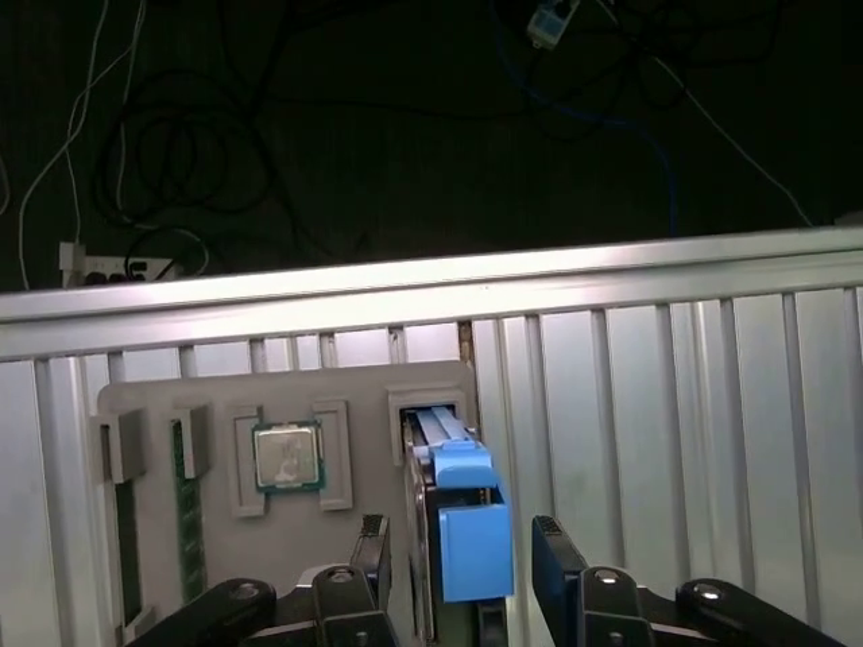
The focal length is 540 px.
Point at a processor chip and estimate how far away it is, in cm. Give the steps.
Pixel: (286, 448)
Edges: (285, 423), (290, 489)
Apparent size = sqrt((290 - 285)^2 + (489 - 423)^2) = 66 px
True size ≈ 3.6 cm
Depth = focal length * true size / apparent size = 540 * 3.6 / 66 = 29.5 cm
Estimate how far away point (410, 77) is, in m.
1.127
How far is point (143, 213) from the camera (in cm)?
110.8
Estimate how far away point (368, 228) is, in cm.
112.6
